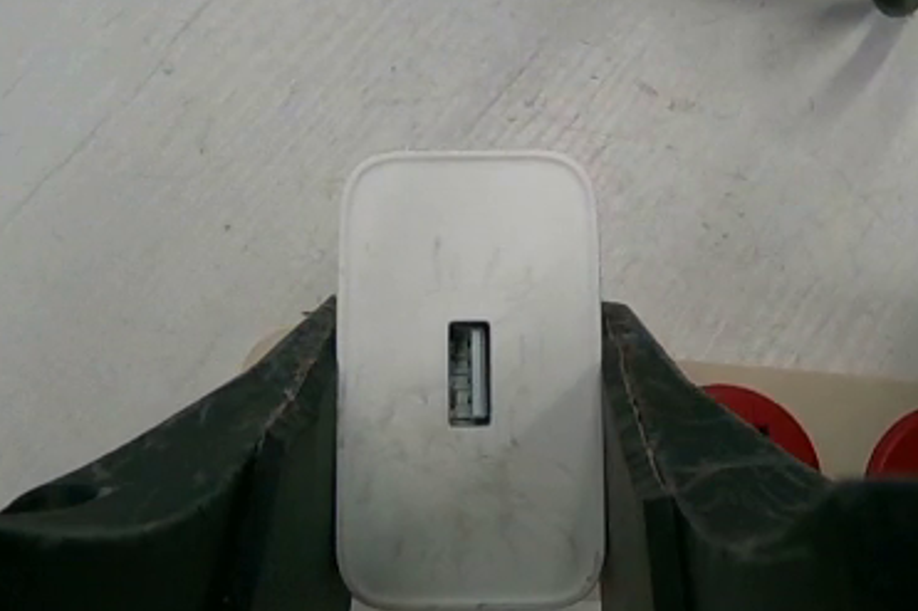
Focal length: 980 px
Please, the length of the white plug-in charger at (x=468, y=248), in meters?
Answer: About 0.05 m.
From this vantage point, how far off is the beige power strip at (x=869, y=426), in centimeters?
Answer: About 18 cm.
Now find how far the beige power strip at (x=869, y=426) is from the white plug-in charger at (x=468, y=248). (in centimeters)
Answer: About 10 cm.
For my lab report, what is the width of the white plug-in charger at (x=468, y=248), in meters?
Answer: About 0.03 m.
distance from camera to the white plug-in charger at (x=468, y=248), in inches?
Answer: About 5 in.
